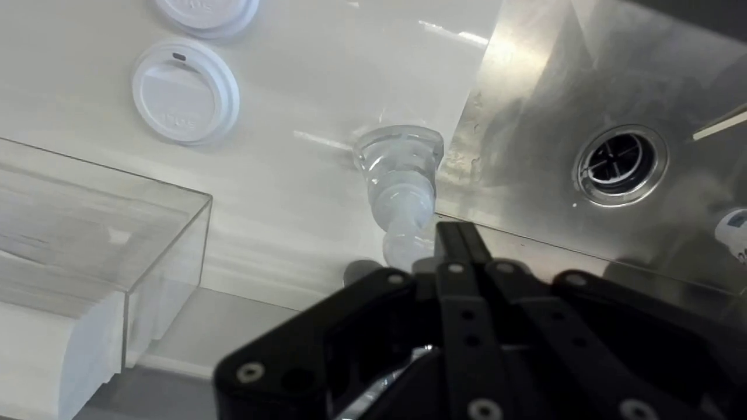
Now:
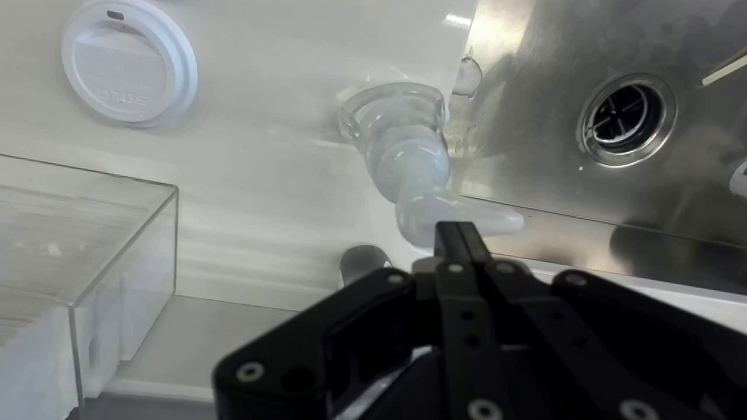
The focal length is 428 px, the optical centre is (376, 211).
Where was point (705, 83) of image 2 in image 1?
[696, 137]
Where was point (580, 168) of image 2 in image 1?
[574, 204]
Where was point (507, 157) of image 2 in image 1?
[508, 189]
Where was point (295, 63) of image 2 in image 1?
[320, 103]
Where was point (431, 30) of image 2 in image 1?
[437, 85]
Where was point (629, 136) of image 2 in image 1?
[623, 179]
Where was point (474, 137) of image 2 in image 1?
[478, 168]
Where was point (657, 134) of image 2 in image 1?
[648, 180]
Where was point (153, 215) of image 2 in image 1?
[190, 219]
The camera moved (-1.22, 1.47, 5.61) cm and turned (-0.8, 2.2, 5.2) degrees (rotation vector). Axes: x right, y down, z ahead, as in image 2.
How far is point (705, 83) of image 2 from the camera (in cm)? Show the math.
In image 1: (696, 137)
Lens distortion: small
Without the rotation = (696, 137) rotated by (0.8, -2.2, -5.2) degrees = (664, 106)
Disparity in x = 664 − 705 = -41 px
Pixels from centre = 664 − 376 = 288 px
Depth = (focal length × move right − pixels from centre × move ahead) / disparity = (428 × (-1.22) − 288 × 5.61) / (-41) = (-522.16 − 1615.68) / (-41) = -2137.84 / (-41) = 52.1 cm
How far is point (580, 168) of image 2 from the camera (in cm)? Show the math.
In image 1: (574, 204)
Lens distortion: small
Without the rotation = (574, 204) rotated by (0.8, -2.2, -5.2) degrees = (553, 181)
Disparity in x = 553 − 580 = -27 px
Pixels from centre = 553 − 376 = 177 px
Depth = (focal length × move right − pixels from centre × move ahead) / disparity = (428 × (-1.22) − 177 × 5.61) / (-27) = (-522.16 − 992.97) / (-27) = -1515.13 / (-27) = 56.1 cm
